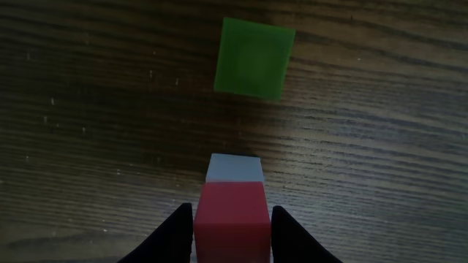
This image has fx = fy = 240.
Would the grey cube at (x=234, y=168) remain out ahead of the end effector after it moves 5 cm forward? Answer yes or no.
No.
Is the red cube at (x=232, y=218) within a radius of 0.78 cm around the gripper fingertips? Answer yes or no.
No.
